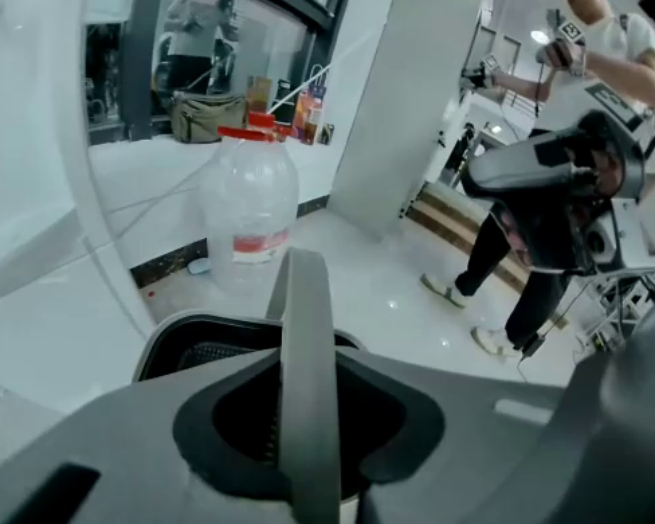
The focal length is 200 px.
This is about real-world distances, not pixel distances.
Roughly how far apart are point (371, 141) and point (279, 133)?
68.8 centimetres

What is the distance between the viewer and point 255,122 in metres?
0.38

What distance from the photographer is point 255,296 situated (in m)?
0.65

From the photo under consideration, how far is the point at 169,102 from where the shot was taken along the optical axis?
1.320 ft

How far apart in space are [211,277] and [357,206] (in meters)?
0.90

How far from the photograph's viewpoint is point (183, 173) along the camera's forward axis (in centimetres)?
44.3

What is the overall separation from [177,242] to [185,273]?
126 mm

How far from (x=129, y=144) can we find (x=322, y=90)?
834 mm

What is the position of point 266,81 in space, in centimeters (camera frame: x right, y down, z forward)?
(-33.2, -105.7, 88.6)

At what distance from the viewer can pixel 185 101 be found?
1.293 ft

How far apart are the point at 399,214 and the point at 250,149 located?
937 mm

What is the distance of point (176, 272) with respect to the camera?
1.938 ft

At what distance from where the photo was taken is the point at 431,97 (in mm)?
728

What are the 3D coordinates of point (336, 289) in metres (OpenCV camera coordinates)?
(0.035, 0.108, 0.790)

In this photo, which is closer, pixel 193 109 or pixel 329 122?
pixel 193 109

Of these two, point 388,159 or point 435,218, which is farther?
point 435,218

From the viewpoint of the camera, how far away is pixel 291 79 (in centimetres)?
93.8

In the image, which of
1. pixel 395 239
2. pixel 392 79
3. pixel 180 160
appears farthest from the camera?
pixel 395 239

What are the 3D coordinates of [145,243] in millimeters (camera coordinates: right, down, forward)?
(-516, -44, 443)

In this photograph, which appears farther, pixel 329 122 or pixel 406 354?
pixel 329 122

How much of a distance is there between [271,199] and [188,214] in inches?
11.82

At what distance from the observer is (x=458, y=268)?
1276 mm

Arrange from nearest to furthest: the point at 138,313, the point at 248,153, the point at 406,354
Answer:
the point at 138,313
the point at 248,153
the point at 406,354
